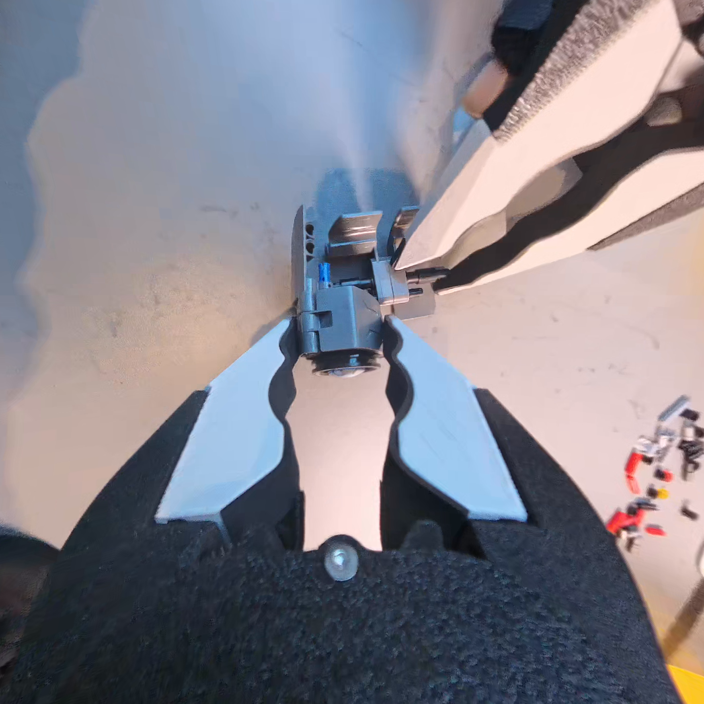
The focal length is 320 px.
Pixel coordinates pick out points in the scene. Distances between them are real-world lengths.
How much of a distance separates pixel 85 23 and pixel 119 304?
10.7 centimetres

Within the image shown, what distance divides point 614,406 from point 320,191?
0.233 m

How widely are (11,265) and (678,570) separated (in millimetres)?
491

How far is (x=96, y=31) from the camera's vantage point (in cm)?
12.2

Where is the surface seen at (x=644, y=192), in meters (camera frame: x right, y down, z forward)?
(0.103, -0.056, 0.117)

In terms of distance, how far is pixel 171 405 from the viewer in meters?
0.159

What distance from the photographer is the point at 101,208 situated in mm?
135

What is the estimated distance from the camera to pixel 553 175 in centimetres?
14.3

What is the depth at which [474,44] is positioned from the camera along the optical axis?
0.154 m

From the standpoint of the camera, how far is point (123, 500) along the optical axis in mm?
63

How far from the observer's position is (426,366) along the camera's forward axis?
104 mm

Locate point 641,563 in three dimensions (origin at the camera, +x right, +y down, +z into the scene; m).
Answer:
(0.231, 0.170, 0.266)

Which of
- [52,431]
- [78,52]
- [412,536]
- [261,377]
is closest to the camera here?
[412,536]

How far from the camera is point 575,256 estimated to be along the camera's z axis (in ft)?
0.626

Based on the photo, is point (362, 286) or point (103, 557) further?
point (362, 286)

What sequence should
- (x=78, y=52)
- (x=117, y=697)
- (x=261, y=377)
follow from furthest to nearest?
(x=78, y=52) → (x=261, y=377) → (x=117, y=697)

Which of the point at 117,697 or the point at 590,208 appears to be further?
the point at 590,208

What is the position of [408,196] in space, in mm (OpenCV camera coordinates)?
(28, -78, 162)

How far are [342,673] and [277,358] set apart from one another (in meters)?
0.078

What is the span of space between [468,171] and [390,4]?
101 mm

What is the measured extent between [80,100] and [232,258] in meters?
0.080

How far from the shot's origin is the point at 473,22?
0.497 feet

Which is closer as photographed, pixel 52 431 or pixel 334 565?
pixel 334 565
